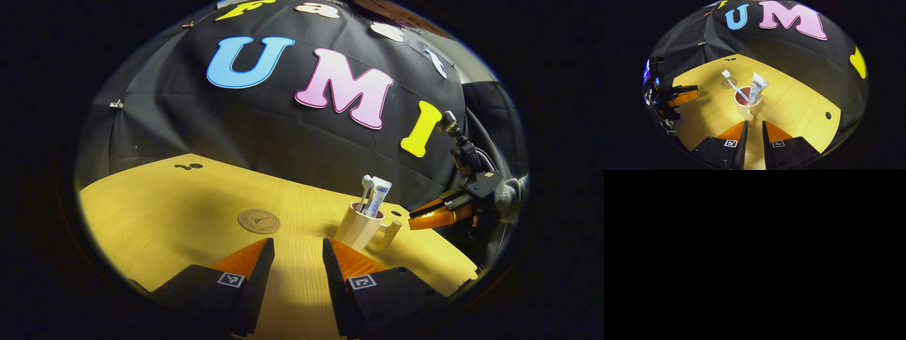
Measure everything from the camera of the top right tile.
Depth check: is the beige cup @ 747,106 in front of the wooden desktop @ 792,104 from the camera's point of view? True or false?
true
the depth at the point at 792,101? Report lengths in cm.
29.4 cm
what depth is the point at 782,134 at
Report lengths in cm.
8.6 cm
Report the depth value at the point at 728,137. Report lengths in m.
0.080 m
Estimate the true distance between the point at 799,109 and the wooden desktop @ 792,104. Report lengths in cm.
4.0 cm
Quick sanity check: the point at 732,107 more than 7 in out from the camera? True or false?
true
